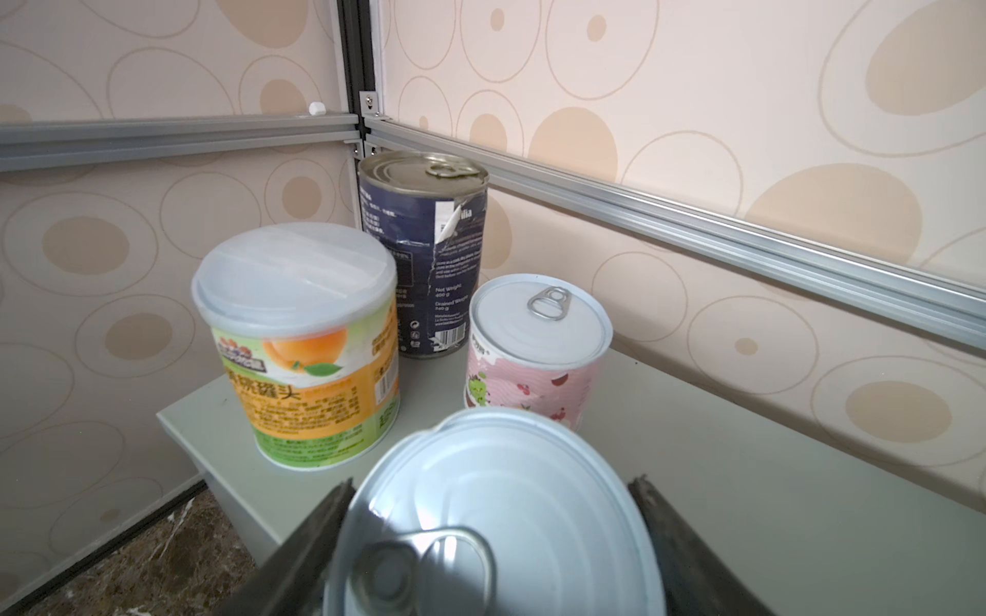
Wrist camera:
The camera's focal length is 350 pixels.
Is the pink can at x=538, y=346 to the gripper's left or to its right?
right
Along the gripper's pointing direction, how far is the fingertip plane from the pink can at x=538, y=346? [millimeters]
77 mm
